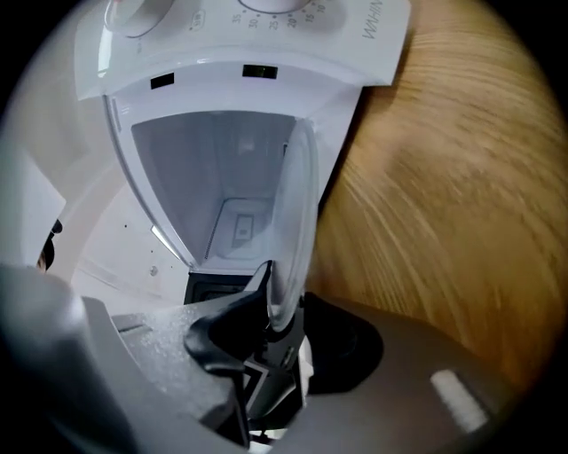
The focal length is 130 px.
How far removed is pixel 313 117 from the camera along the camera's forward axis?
102 mm

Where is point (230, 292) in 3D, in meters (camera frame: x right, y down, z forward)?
(-0.120, 0.147, 0.268)

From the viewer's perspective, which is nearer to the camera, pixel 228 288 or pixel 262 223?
pixel 228 288

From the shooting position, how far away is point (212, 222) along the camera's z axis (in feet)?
1.11

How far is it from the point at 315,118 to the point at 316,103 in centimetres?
2.4

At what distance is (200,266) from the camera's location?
26.6cm

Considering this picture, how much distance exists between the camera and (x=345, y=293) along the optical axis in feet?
0.38

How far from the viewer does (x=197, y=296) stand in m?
0.24

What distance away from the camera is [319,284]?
17.3 cm

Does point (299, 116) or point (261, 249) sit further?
point (261, 249)

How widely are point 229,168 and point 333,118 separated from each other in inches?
12.72

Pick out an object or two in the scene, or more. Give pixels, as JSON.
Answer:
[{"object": "control panel", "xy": [265, 35]}]

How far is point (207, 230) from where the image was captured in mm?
305

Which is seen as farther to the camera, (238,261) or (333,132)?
(238,261)

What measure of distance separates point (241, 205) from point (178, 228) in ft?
0.81

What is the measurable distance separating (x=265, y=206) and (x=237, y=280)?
252mm

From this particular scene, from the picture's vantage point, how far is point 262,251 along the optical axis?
34.0 centimetres

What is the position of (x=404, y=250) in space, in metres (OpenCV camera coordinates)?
(0.071, 0.015, 0.063)
